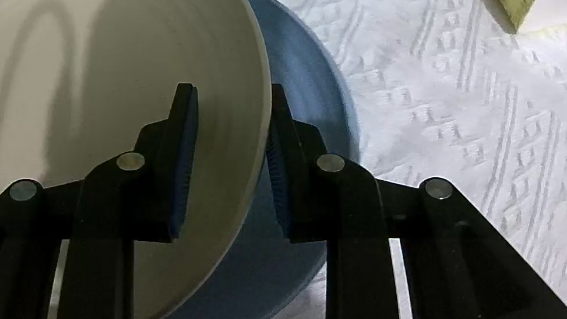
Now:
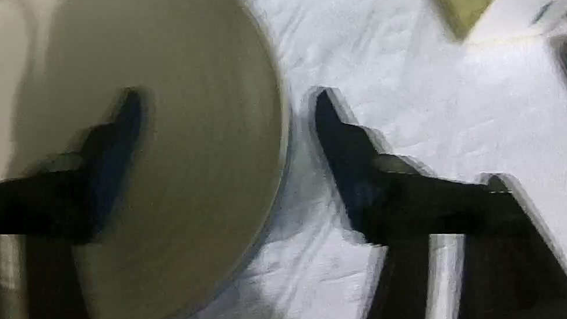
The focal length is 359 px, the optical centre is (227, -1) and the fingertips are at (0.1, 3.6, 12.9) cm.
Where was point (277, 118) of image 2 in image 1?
[343, 124]
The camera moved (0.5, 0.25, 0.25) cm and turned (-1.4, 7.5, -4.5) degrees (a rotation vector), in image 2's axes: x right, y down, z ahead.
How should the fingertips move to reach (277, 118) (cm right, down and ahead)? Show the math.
In image 1: (343, 124)
Lens distortion: too large to triangulate
Depth ≈ 13.5 cm
Right of the camera ≈ 1.9 cm
Down from the camera ≈ 4.7 cm
From the fingertips = (right, down, depth) − fingertips = (1.9, 4.7, 13.5) − (0.1, 3.6, 12.9) = (1.8, 1.1, 0.6) cm
Is that point where the fingertips would close? maybe
